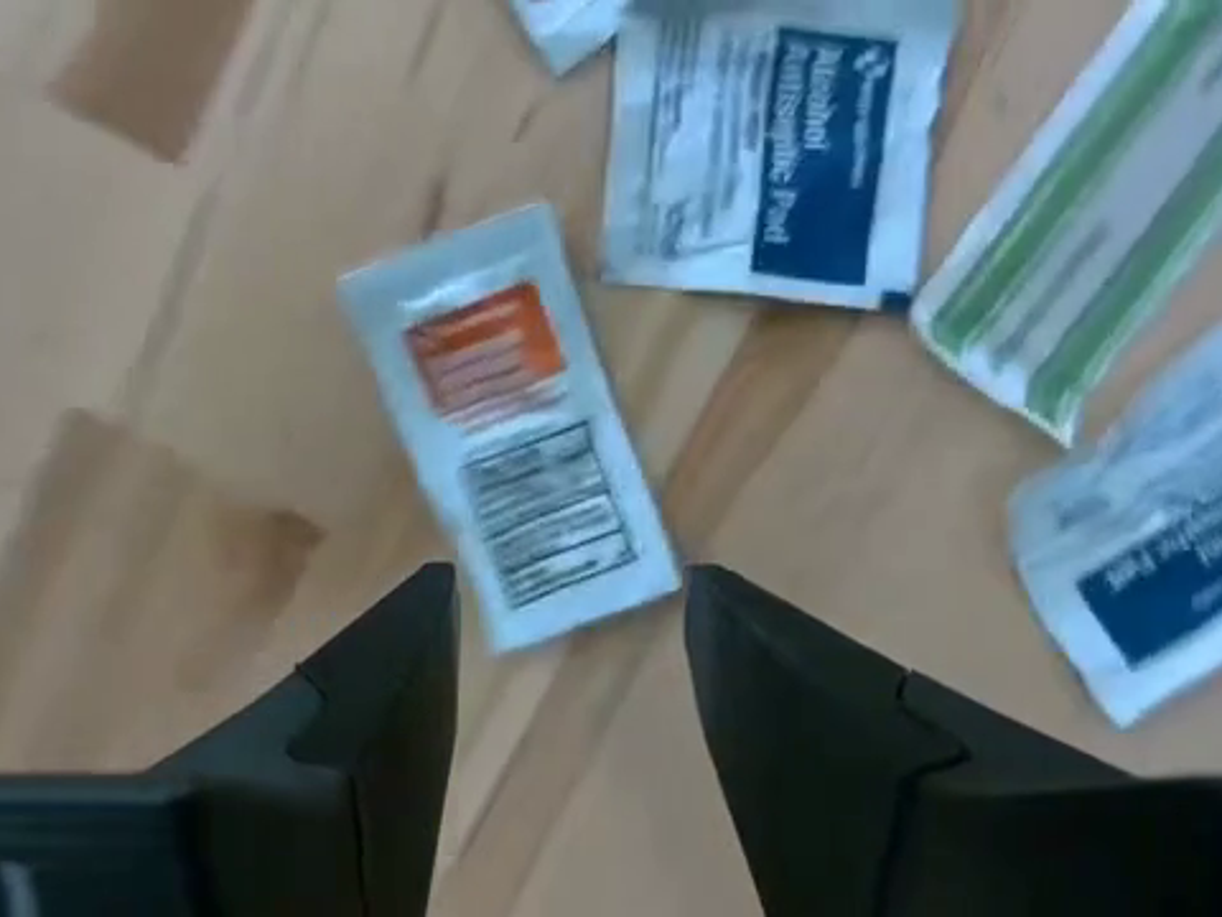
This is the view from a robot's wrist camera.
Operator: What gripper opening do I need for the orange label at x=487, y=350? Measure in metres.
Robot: 0.022 metres
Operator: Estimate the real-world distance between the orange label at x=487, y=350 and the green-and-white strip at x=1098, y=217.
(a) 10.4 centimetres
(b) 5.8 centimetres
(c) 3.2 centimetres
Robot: a
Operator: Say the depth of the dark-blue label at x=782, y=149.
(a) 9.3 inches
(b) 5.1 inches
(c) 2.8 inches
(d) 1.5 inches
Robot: b
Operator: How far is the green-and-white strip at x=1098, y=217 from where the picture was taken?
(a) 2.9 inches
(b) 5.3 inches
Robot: b
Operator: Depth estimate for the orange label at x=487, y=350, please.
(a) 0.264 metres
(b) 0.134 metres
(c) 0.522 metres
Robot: b
